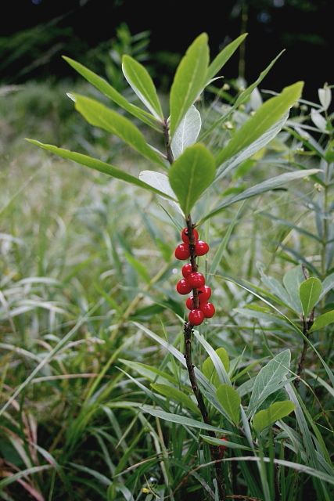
(1) The broad green leaf at (95, 166) length (cm)?
Solution: ~8 cm.
(2) How long is the brown stem at (188, 339) from one end to the other (cm)?
Solution: ~22 cm.
